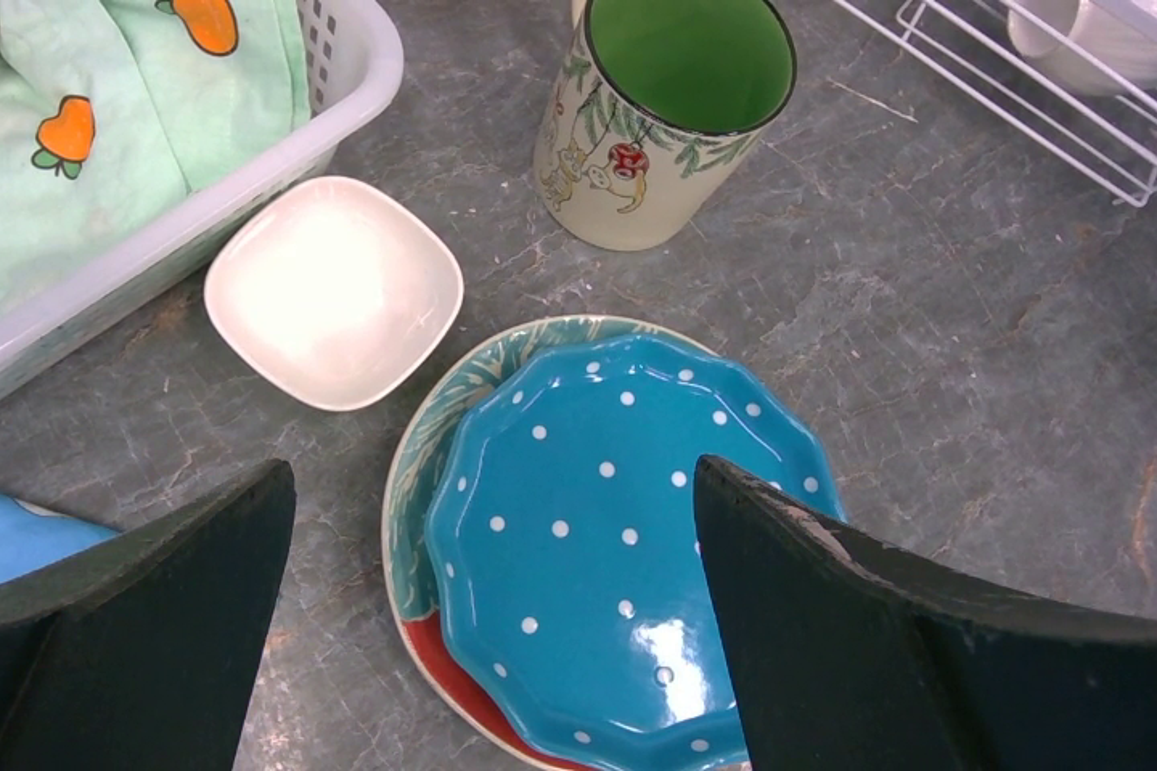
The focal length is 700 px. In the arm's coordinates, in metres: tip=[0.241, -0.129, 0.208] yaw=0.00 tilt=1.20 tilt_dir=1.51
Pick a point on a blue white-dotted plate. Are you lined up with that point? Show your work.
Blue white-dotted plate: at (580, 633)
Going straight down, the gripper lands at: (434, 545)
Error right in the image: about 0.067 m
Error up in the image: about -0.037 m
Image right, in the arm's axes = (cos(yaw), sin(yaw)) = (cos(0.00), sin(0.00)) = (1.000, 0.000)
Image up, in the arm's axes = (-sin(yaw), cos(yaw)) = (0.000, 1.000)
Move = error right * image right + error up * image up = 0.067 * (1.000, 0.000) + (-0.037) * (0.000, 1.000) = (0.067, -0.037) m
New position = tip + move = (0.241, -0.129) + (0.067, -0.037) = (0.308, -0.166) m
Distance to move = sqrt(0.067^2 + (-0.037)^2) = 0.077 m
Lined up (within 0.02 m)? 0.077 >= 0.02, so no
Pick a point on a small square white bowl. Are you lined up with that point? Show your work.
Small square white bowl: at (335, 281)
Going straight down, the gripper lands at: (434, 545)
Error right in the image: about -0.051 m
Error up in the image: about 0.128 m
Image right, in the arm's axes = (cos(yaw), sin(yaw)) = (cos(0.00), sin(0.00)) = (1.000, 0.000)
Image up, in the arm's axes = (-sin(yaw), cos(yaw)) = (0.000, 1.000)
Move = error right * image right + error up * image up = -0.051 * (1.000, 0.000) + 0.128 * (0.000, 1.000) = (-0.051, 0.128) m
New position = tip + move = (0.241, -0.129) + (-0.051, 0.128) = (0.190, -0.001) m
Distance to move = sqrt((-0.051)^2 + 0.128^2) = 0.138 m
Lined up (within 0.02 m)? 0.138 >= 0.02, so no
